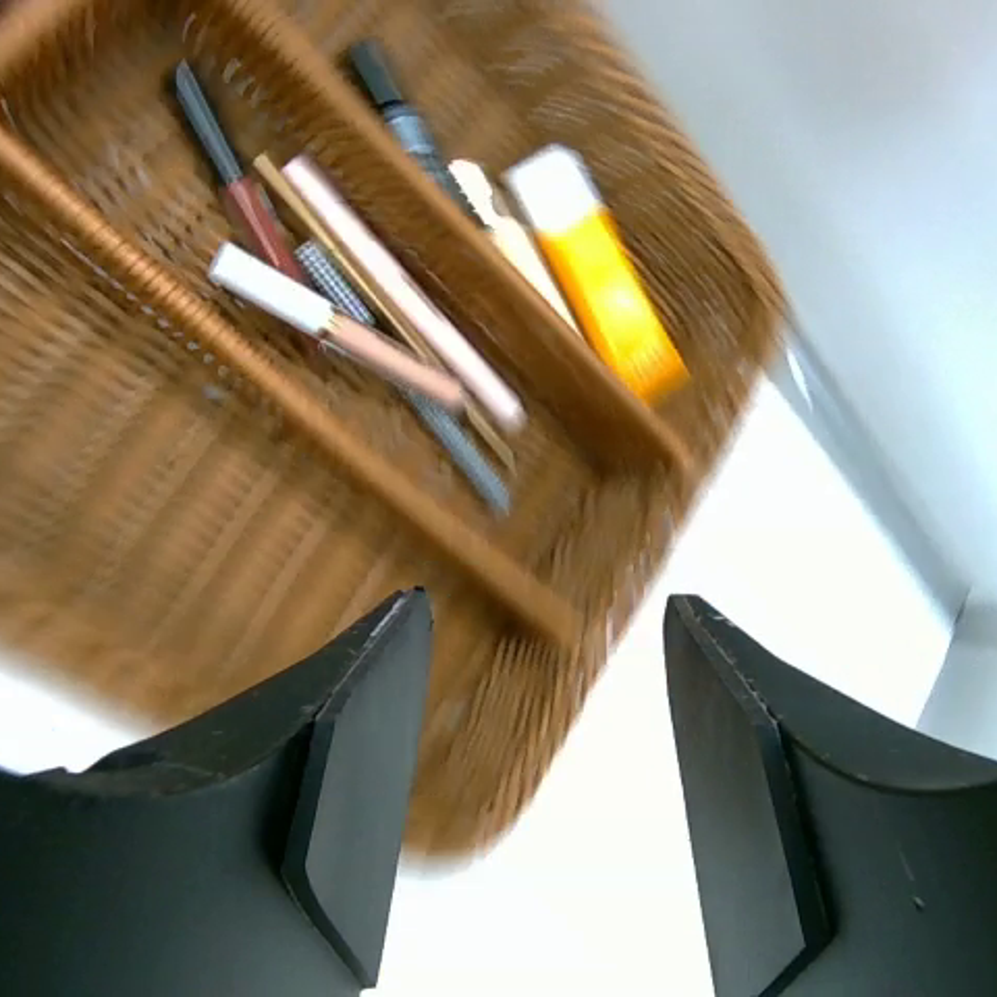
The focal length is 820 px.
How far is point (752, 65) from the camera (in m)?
0.363
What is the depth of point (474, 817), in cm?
29.5
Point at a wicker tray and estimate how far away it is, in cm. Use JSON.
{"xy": [156, 503], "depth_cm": 28.0}
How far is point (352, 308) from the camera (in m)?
0.308
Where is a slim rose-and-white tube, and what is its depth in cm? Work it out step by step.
Pixel: (304, 175)
Edges: (290, 162), (520, 424)
Apparent size = sqrt((520 - 290)^2 + (424 - 162)^2) = 349 px
Real size ≈ 13.2 cm
Distance from the camera = focal length * real size / apparent size = 820 * 13.2 / 349 = 31.0 cm
